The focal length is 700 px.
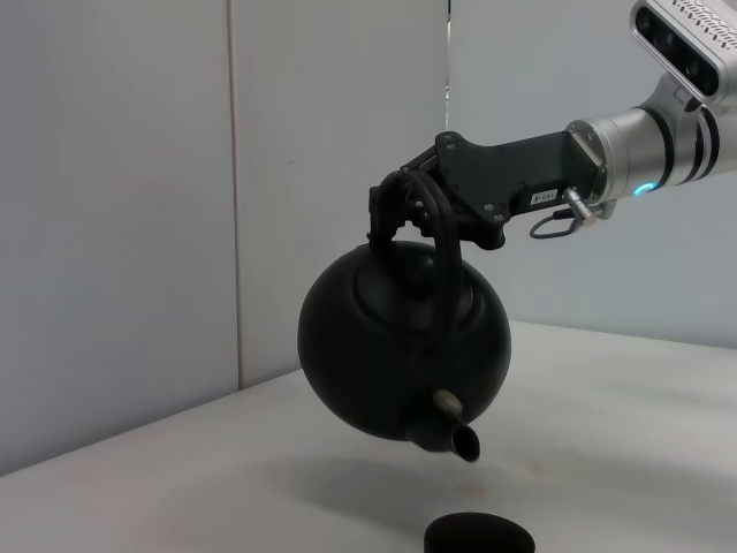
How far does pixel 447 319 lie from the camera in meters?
0.364

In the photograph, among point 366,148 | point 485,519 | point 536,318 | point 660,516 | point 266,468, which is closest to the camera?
point 485,519

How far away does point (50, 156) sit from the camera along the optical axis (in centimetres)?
49.1

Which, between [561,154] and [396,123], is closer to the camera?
[561,154]

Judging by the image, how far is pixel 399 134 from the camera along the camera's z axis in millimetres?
866

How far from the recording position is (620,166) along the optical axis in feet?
1.377

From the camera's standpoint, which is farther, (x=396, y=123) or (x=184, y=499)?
(x=396, y=123)

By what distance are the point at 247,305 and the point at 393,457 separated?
9.19 inches

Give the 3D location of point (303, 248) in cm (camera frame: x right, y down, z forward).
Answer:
(-6.0, -3.2, 72.8)

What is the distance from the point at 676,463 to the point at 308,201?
41.9 cm

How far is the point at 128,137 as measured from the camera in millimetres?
542

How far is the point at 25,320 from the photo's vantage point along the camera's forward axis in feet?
1.601

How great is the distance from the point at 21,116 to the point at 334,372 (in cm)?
28.0

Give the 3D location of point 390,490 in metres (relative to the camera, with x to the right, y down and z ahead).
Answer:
(0.019, 0.136, 0.452)

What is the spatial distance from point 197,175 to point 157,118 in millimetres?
60

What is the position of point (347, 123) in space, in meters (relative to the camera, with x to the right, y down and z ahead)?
(-0.015, -0.172, 0.774)

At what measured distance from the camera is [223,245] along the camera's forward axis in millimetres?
633

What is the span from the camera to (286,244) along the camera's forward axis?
705mm

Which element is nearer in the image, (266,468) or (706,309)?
(266,468)

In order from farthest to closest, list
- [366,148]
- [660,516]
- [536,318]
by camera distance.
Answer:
1. [536,318]
2. [366,148]
3. [660,516]

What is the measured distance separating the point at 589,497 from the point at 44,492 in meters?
0.346

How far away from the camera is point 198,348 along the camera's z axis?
24.44 inches

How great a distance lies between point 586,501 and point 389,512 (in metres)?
0.122
